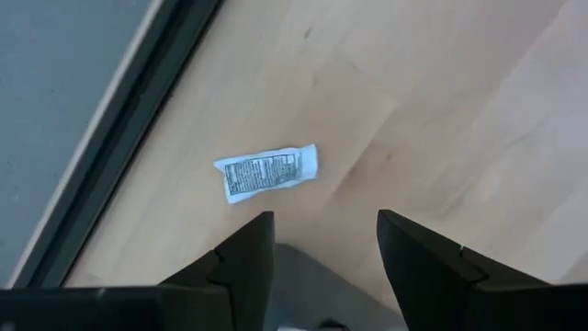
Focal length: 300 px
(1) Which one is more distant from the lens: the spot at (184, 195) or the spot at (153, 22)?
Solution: The spot at (184, 195).
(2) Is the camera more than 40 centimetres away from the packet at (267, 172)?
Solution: No.
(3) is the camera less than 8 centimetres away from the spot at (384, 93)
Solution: No.
